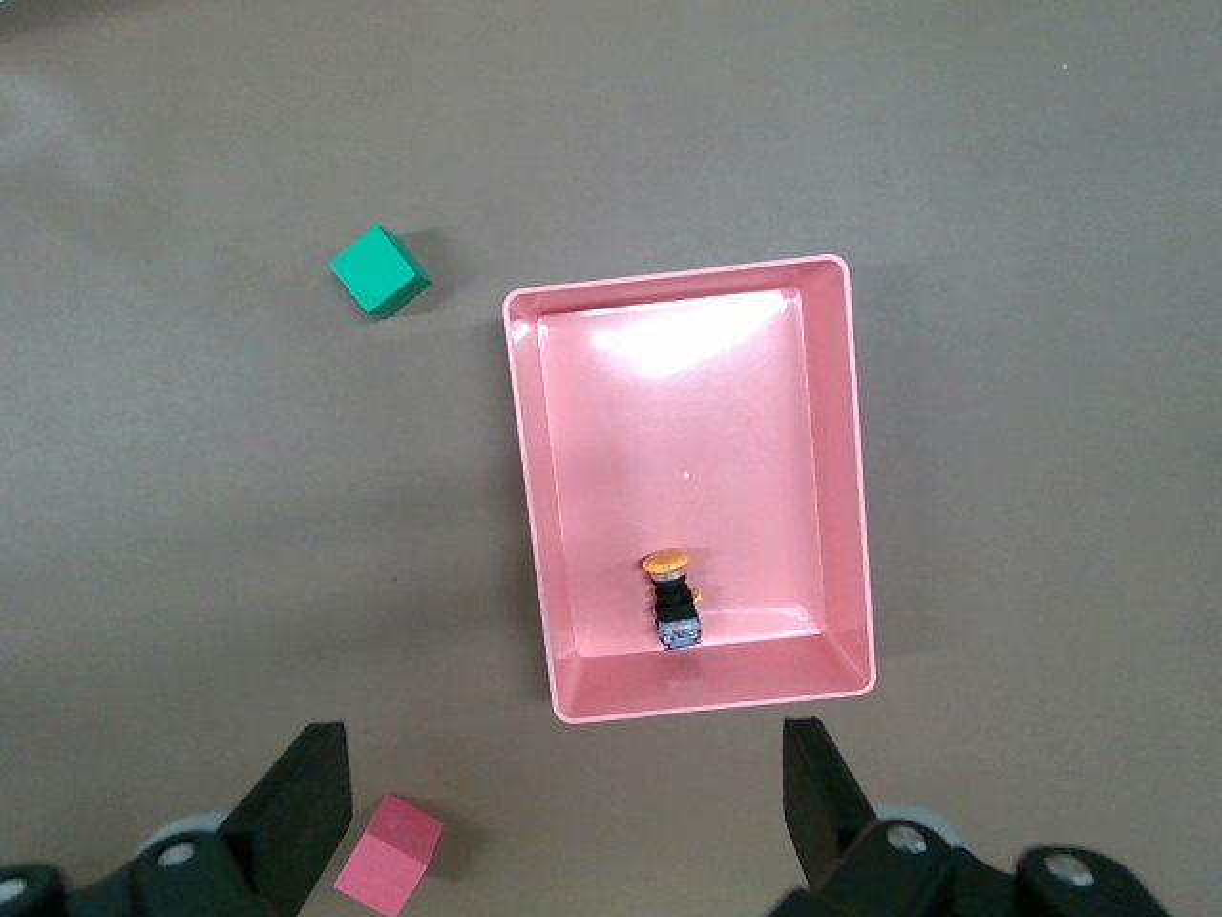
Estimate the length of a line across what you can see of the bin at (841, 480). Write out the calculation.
Actual size: about 24.6 cm
Opposite edges: (528, 510), (862, 473)
Size in the image = sqrt((862 - 528)^2 + (510 - 473)^2) = 336 px
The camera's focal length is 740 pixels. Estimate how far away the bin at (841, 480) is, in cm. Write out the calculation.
Depth = focal length * actual size / size in the image = 740 * 24.6 / 336 = 54.2 cm
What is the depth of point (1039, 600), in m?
0.64
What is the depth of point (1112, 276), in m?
0.60
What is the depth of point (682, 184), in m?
0.60
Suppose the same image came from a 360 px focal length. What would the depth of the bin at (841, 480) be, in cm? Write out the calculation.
Depth = focal length * actual size / size in the image = 360 * 24.6 / 336 = 26.4 cm
